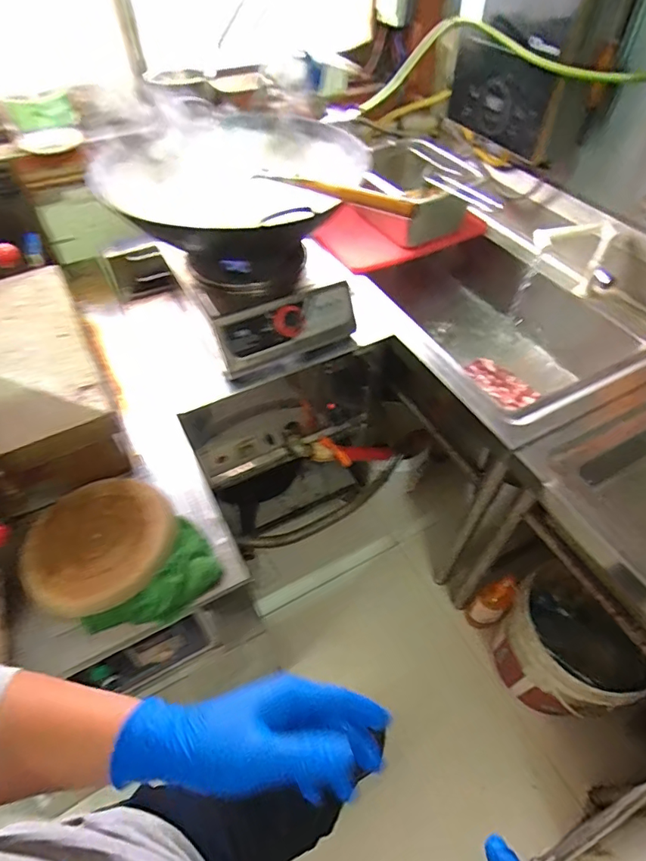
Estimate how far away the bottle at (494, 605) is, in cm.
136.4
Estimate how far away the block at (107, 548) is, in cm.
72.1
